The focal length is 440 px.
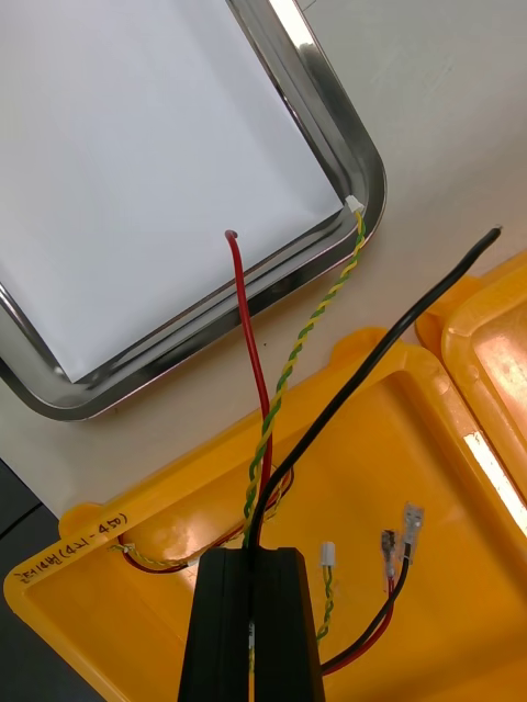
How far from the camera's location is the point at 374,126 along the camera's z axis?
0.812 ft

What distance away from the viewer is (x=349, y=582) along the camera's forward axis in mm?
339

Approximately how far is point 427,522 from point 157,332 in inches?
9.46

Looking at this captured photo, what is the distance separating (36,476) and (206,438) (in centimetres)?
13.8

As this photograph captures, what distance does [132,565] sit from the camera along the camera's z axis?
34.0 cm

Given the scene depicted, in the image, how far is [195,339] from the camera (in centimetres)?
25.6

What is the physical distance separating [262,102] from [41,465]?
29.4cm

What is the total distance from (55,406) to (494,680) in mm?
410

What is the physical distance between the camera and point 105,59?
241mm

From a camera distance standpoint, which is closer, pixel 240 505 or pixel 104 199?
pixel 104 199

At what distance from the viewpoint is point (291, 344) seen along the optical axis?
288mm

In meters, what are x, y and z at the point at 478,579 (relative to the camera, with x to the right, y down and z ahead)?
(0.174, 0.178, 0.333)

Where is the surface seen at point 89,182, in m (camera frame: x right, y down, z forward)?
(-0.099, -0.102, 0.260)

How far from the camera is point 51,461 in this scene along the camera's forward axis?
0.32 m

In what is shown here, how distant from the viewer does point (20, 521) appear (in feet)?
2.13

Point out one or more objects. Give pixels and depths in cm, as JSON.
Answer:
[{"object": "table", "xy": [440, 110], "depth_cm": 24.3}]

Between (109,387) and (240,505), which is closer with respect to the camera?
(109,387)

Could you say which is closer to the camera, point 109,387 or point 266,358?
point 109,387
